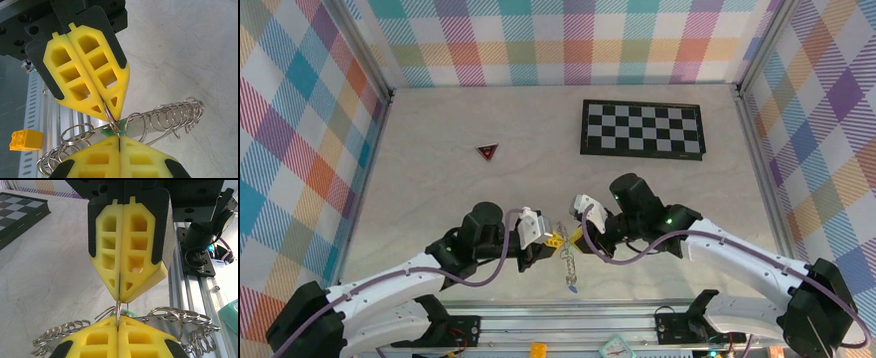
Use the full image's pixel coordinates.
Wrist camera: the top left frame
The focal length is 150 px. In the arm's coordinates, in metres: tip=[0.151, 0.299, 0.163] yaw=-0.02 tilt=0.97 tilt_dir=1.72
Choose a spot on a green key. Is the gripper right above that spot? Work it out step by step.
Green key: at (108, 130)
Spot straight below the gripper: (143, 157)
Error right in the picture ~ -0.010 m
Error up in the picture ~ 0.011 m
Picture right, in the arm's axes = (cos(yaw), sin(yaw)) = (cos(-0.02), sin(-0.02)) = (1.000, -0.020)
Picture up, in the arm's axes = (-sin(yaw), cos(yaw)) = (0.020, 1.000)
Move = error right * picture right + error up * picture up = -0.010 * (1.000, -0.020) + 0.011 * (0.020, 1.000) = (-0.010, 0.011) m
Goal = tip + move = (0.151, 0.299) + (-0.010, 0.011) = (0.141, 0.310) m
Distance to move = sqrt((-0.010)**2 + 0.011**2) = 0.015 m
Lined up (within 0.02 m)? 0.015 < 0.02, so yes
